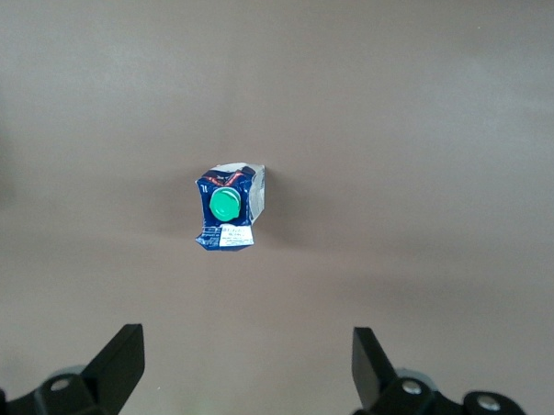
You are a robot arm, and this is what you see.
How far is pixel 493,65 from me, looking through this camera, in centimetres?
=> 51.8cm
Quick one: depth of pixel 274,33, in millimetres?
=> 515mm
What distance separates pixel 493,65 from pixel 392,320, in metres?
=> 0.428m
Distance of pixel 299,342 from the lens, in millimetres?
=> 615mm
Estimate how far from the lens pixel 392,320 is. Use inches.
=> 23.7in
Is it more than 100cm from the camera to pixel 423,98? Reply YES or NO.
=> NO
